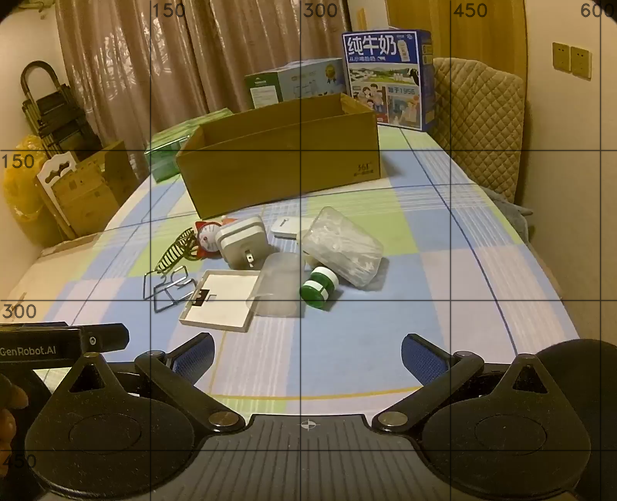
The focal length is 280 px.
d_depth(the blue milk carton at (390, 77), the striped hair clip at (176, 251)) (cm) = 17.2
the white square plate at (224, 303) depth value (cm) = 33.5
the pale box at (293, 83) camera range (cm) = 60.1
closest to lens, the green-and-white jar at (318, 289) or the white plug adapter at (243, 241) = green-and-white jar
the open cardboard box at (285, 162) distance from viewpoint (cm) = 45.0
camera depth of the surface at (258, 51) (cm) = 128.2
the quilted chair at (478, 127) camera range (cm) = 71.5
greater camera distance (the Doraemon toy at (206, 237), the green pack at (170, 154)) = green pack
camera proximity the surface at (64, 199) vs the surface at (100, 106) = surface at (64, 199)
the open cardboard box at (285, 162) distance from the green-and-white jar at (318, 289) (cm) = 25.4
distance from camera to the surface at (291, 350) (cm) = 27.4
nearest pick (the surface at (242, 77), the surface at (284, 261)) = surface at (284, 261)
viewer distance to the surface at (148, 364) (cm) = 7.7
